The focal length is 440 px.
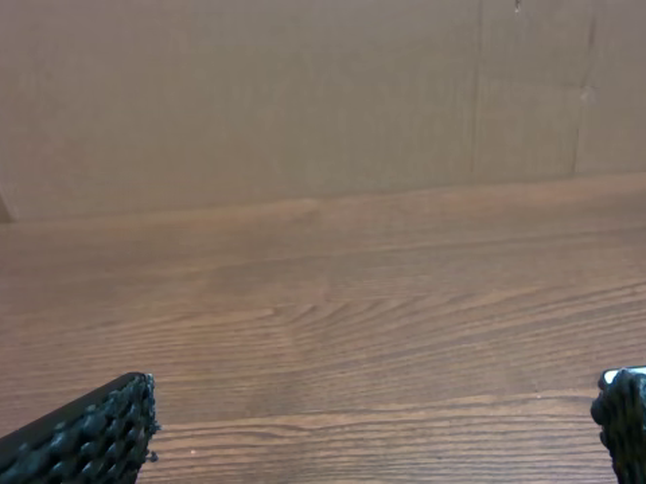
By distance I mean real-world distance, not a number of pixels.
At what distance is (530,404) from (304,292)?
8.76 inches

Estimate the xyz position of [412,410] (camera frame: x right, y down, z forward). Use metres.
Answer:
(0.061, 0.114, 0.290)

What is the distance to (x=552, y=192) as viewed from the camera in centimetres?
55.6

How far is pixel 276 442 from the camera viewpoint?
0.933ft

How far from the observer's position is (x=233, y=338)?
38.1 centimetres

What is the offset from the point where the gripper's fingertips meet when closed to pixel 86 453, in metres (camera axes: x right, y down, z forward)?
(-0.048, 0.002, -0.018)

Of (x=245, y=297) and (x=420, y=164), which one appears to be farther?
(x=420, y=164)

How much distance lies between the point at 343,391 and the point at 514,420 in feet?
0.383

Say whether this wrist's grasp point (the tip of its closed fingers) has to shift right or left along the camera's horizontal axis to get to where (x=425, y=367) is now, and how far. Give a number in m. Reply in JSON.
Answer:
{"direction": "right", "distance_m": 0.069}

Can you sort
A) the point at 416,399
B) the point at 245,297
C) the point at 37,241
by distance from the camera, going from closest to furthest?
the point at 416,399 < the point at 245,297 < the point at 37,241

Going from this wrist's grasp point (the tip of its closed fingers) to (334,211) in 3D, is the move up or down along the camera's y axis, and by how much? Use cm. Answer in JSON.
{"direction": "up", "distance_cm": 7.4}

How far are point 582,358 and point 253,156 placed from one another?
1.511ft

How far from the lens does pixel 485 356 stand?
321 mm

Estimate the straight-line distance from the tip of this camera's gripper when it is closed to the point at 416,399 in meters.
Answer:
0.223

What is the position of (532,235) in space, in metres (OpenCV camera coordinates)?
(0.233, -0.007, 0.466)

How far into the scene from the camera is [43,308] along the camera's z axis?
461mm

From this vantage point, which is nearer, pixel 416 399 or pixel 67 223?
pixel 416 399

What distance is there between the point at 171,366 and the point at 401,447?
195mm

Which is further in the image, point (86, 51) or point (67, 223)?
point (67, 223)

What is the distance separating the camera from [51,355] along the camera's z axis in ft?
1.288

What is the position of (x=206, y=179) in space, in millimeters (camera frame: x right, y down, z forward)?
(-160, -87, 624)

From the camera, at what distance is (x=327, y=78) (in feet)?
1.824

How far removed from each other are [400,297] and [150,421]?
0.320 m

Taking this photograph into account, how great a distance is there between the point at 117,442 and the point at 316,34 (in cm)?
53.5

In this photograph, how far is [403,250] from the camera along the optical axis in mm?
470

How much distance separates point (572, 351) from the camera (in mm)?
313

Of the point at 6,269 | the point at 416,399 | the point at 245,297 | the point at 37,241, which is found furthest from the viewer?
the point at 37,241
